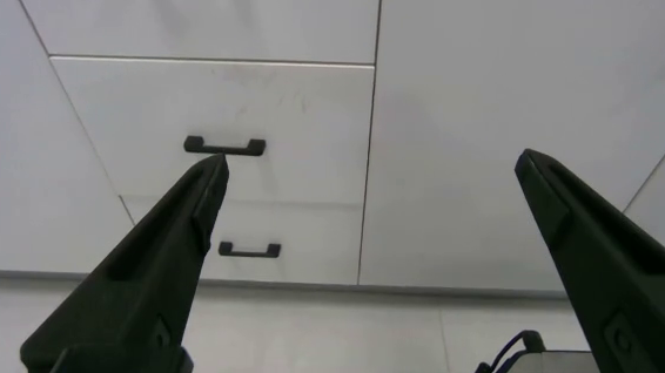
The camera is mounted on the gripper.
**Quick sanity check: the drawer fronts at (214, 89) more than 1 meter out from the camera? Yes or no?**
No

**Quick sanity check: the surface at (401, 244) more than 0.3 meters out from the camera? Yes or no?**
Yes

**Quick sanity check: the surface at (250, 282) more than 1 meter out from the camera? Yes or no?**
No

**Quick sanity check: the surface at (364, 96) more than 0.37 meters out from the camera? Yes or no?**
Yes

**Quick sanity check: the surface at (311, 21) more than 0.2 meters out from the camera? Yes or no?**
Yes

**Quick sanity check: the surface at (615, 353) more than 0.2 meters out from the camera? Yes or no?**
No

